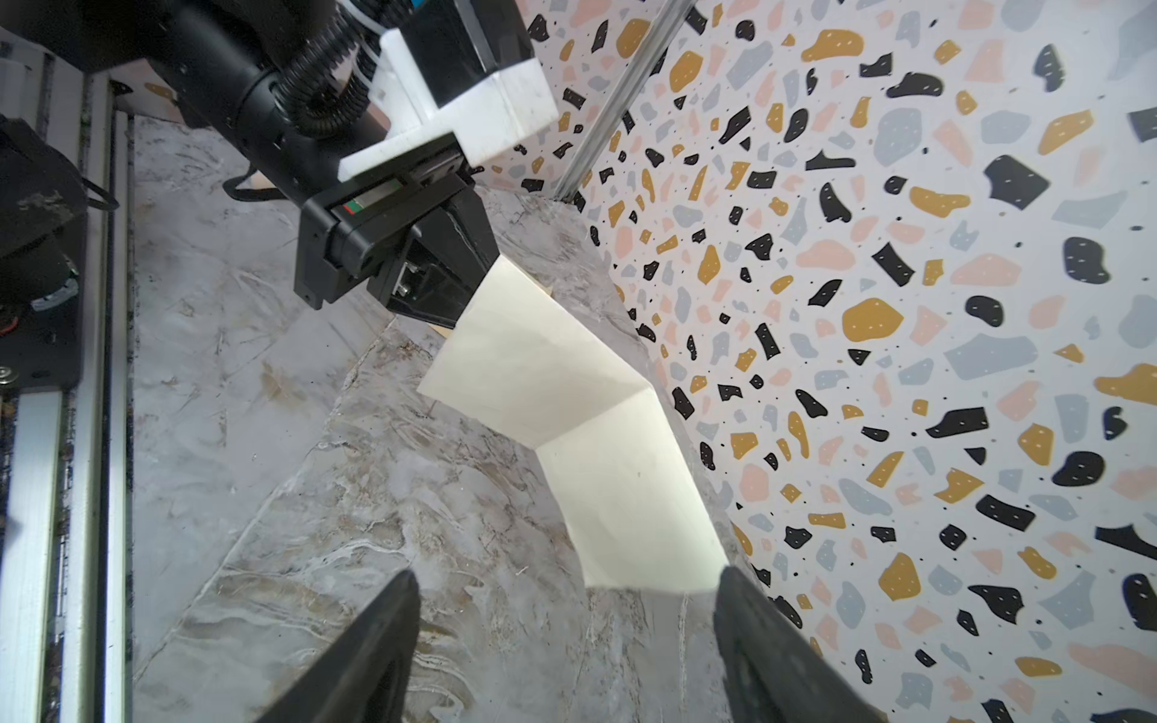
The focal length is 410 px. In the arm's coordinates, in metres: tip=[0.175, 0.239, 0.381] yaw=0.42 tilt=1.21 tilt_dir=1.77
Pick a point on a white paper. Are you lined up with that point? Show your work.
White paper: pixel (520, 370)
Going straight down, the gripper lands at: (341, 681)
Offset right in the picture ≈ 0.016 m
Offset up in the picture ≈ 0.114 m
Picture right, in the arm's axes = (cos(yaw), sin(yaw)) = (cos(0.42), sin(0.42)) = (0.913, 0.408)
Picture up, in the arm's axes = (-sin(yaw), cos(yaw)) = (-0.408, 0.913)
Move = offset right × picture right + offset up × picture up = 0.016 × (0.913, 0.408) + 0.114 × (-0.408, 0.913) = (-0.032, 0.111) m
Target = tip + move = (0.175, 0.239) + (-0.032, 0.111) = (0.143, 0.350) m
Length of the move = √((-0.032)² + 0.111²) = 0.116 m
Lined up (within 0.02 m)? 0.116 ≥ 0.02, so no
